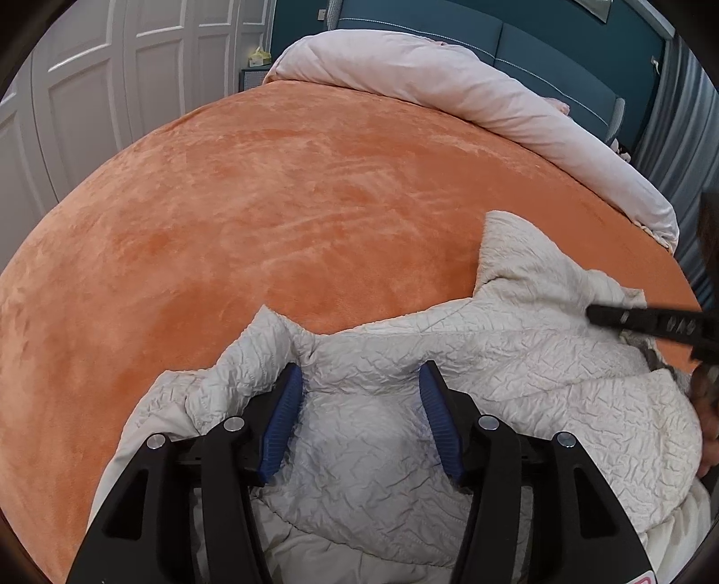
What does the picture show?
A black gripper with blue finger pads is at a crinkled, pale quilted item on an orange-covered bed, with a pale duvet bunched near the blue headboard.
How far away does the rolled pale pink duvet located at (x=449, y=90) sit from the point where this was shot? [cm]
57.5
I'm wondering how far the rolled pale pink duvet located at (x=449, y=90) is from the orange plush blanket located at (x=279, y=207). [cm]
69.7
Is the cream quilted garment located at (x=516, y=359) at a shallower depth than the orange plush blanket located at (x=279, y=207)?
Yep.
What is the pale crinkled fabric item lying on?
The orange bed covering.
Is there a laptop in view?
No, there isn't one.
